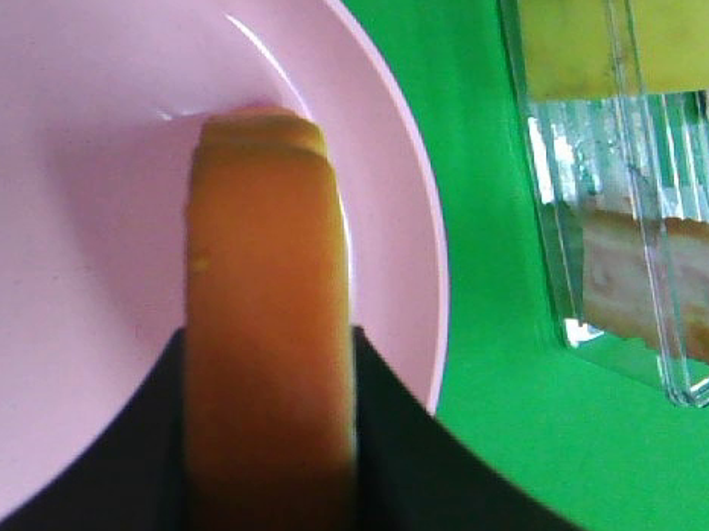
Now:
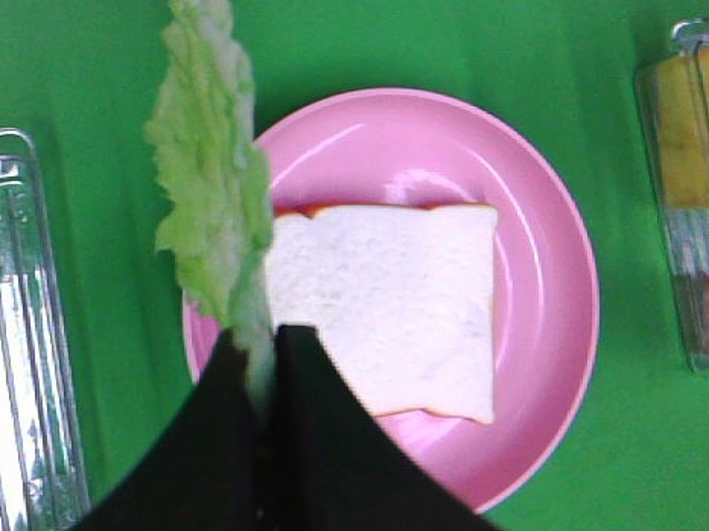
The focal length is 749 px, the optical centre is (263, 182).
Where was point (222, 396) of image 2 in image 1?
on the gripper
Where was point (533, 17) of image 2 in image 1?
out of view
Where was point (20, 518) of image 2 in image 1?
out of view
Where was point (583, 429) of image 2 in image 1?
hidden
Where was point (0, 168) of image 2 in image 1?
out of view
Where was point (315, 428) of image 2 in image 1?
on the gripper
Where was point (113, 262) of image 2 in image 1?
out of view
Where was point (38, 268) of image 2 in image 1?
out of view
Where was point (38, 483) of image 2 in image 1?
out of view
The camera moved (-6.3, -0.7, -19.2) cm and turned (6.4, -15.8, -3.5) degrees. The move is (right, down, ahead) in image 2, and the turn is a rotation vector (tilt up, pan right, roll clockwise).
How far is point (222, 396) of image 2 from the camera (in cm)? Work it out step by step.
Match in image 1: it moves with the camera, so can't triangulate
Depth ≈ 9.3 cm
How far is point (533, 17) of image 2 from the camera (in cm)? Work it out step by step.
Match in image 1: out of view, so can't triangulate
Depth ≈ 41.2 cm
